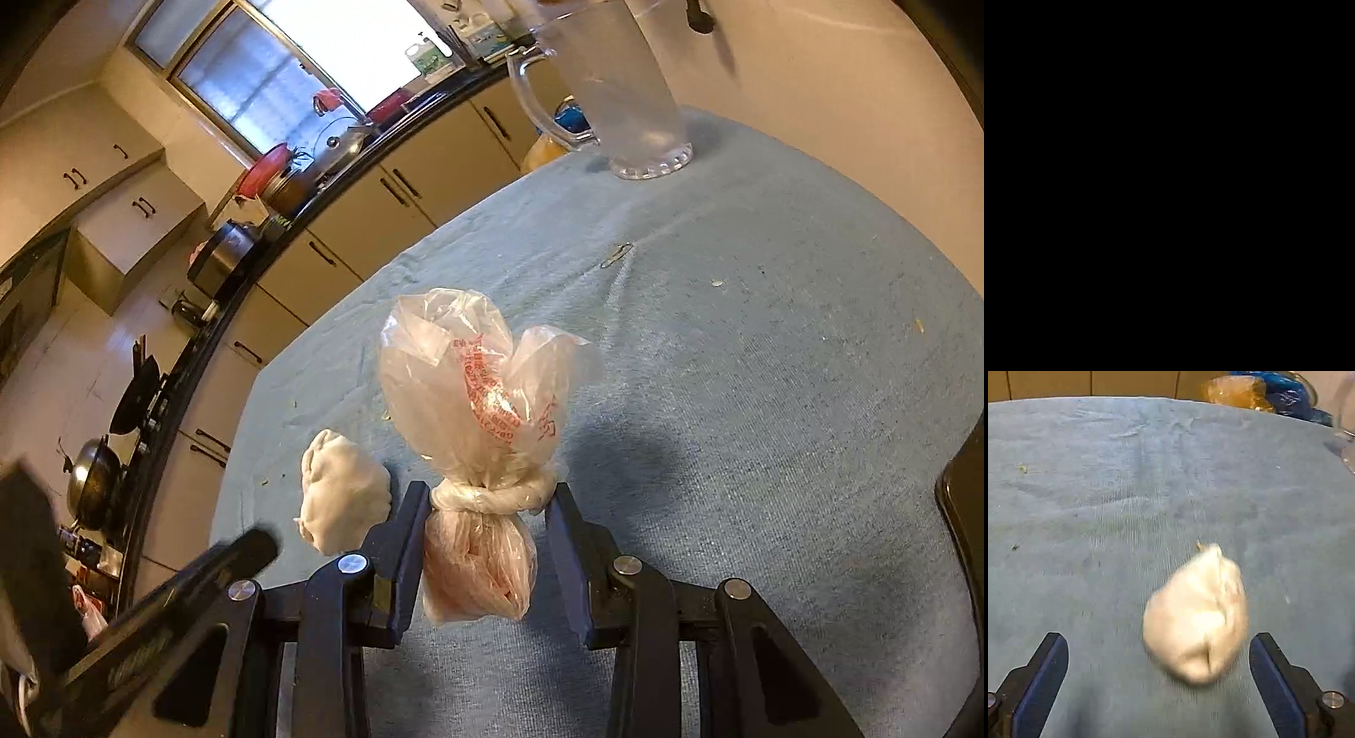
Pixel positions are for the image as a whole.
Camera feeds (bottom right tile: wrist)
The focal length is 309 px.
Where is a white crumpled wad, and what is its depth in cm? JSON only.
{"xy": [1196, 614], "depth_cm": 14.5}
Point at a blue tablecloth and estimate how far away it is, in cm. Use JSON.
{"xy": [1062, 483], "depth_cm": 24.8}
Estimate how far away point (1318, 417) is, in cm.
65.9
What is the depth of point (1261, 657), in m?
0.10
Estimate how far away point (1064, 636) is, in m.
0.17
